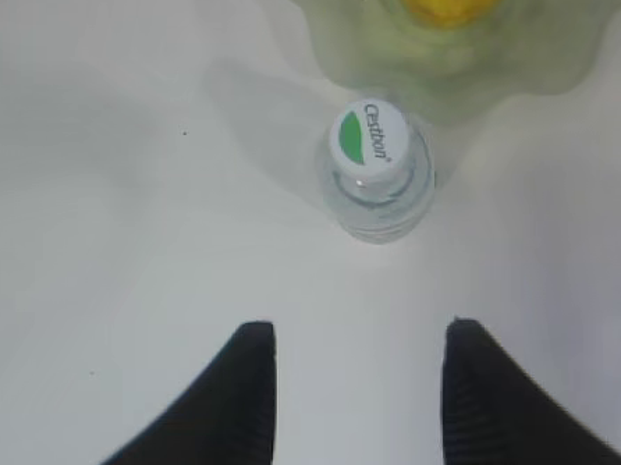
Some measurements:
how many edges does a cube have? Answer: 12 edges
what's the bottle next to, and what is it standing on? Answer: It's next to the wavy-edged green object and stands on the white surface.
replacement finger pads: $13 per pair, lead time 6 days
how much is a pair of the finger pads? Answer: $13
I need to know: is the spot at (59,319) over 20 centimetres from the camera? (yes/no) Answer: yes
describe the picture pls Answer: A clear bottle with a white cap stands on a white surface beside a wavy-edged greenish object holding something yellow, with two dark gripper fingers at the bottom.
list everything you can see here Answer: bottle, scalloped green dish-like object, something yellow, gripper fingers, white surface
Depth to the point at (319,18), please. Roughly is fine. Don't use digits. Answer: forty-two centimetres
